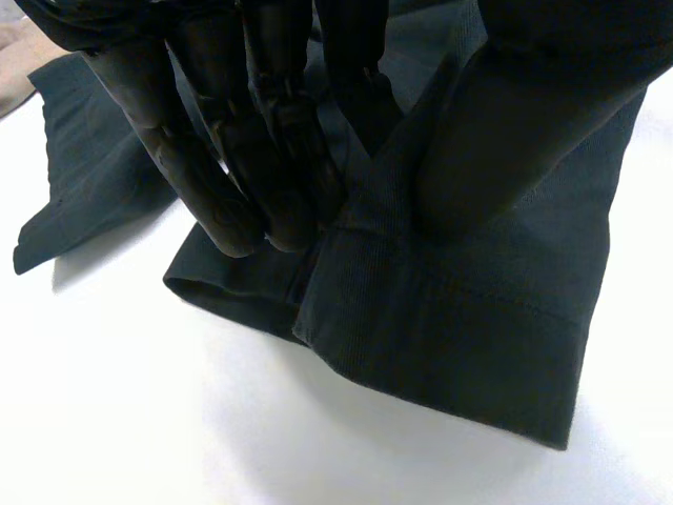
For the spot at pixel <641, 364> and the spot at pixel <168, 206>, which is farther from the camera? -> the spot at pixel <168, 206>
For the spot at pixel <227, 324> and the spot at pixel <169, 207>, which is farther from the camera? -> the spot at pixel <169, 207>
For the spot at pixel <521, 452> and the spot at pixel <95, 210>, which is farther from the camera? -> the spot at pixel <95, 210>
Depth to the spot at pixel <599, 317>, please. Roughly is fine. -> 158 millimeters
